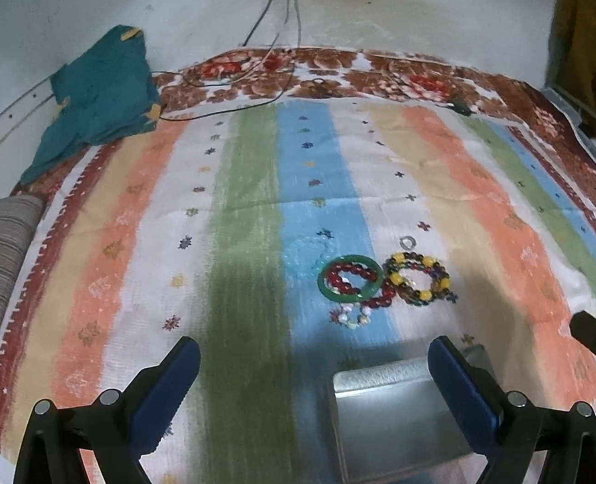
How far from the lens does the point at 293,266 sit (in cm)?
33.4

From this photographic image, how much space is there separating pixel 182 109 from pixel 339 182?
0.53 meters

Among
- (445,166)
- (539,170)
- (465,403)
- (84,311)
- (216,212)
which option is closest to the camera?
(465,403)

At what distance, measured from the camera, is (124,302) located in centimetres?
29.9

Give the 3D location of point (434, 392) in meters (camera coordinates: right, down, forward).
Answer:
(0.135, 0.148, 0.226)

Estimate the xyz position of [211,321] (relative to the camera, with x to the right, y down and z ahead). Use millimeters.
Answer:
(-95, 84, 284)

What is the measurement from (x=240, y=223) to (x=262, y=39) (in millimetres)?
798

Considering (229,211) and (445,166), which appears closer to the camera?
(229,211)

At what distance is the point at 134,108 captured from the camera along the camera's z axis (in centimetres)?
63.1

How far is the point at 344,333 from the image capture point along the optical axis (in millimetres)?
278

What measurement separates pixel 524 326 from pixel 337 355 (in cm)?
25.0

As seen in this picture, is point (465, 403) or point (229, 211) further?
point (229, 211)

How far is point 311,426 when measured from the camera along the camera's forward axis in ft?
0.69

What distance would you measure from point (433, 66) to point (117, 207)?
3.503ft

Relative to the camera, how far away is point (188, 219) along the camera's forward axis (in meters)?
0.39

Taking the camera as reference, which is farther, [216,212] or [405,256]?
[216,212]

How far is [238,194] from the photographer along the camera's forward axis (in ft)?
1.40

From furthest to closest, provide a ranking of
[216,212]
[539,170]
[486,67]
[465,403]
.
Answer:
1. [486,67]
2. [539,170]
3. [216,212]
4. [465,403]

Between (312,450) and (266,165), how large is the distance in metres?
0.43

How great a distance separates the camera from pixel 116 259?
0.34m

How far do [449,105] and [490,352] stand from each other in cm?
74.9

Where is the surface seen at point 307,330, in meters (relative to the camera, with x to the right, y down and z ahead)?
(0.009, 0.091, 0.280)

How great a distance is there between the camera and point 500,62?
0.77 meters
